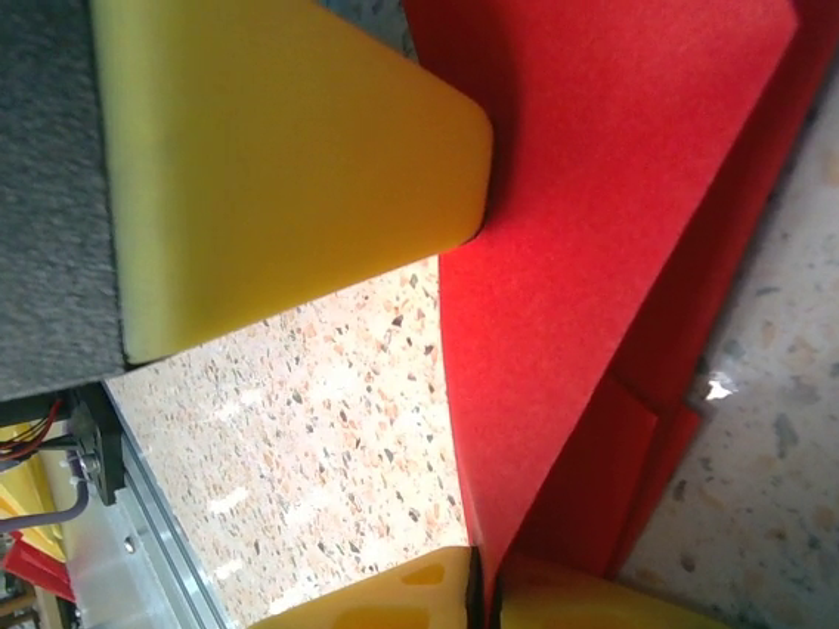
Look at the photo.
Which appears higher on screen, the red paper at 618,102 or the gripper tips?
the red paper at 618,102

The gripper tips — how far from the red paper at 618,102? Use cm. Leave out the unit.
7.1

